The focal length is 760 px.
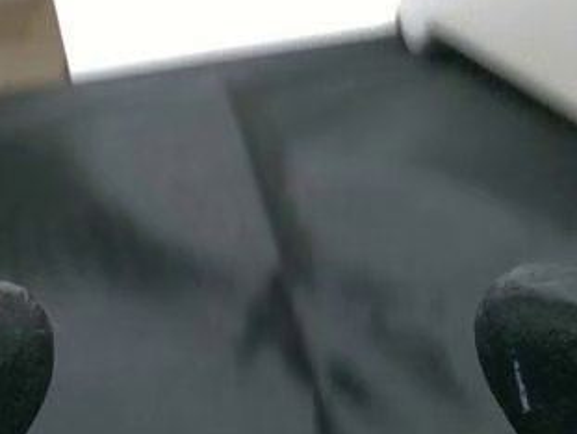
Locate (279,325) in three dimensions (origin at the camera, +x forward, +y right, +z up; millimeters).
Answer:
(282, -4, -41)

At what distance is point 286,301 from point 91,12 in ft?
1.084

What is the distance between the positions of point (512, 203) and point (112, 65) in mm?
330

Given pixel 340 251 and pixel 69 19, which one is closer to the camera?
pixel 340 251

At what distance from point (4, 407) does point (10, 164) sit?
374mm

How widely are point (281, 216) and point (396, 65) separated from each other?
0.200 m

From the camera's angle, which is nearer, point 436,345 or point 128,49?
point 436,345

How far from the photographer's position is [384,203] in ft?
1.157

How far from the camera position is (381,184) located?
36.9 cm

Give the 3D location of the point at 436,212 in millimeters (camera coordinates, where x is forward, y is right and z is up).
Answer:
(342, 65, 2)

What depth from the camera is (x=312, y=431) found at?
0.235 m

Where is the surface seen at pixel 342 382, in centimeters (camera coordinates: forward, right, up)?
(25.2, 1.8, -5.5)

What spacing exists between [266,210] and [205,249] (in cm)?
4.0

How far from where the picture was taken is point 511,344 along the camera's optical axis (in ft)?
0.310

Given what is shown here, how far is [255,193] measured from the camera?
37.4 centimetres

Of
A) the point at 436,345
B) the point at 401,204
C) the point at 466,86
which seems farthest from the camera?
the point at 466,86

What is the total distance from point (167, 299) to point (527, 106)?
0.240m

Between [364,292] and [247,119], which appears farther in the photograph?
[247,119]

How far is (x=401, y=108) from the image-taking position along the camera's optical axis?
44.7cm

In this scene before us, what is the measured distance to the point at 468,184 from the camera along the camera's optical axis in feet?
1.187

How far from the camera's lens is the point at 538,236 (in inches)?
12.57

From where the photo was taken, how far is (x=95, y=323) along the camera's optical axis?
0.293m

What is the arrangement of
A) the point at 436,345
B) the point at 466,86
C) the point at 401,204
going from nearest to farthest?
the point at 436,345, the point at 401,204, the point at 466,86
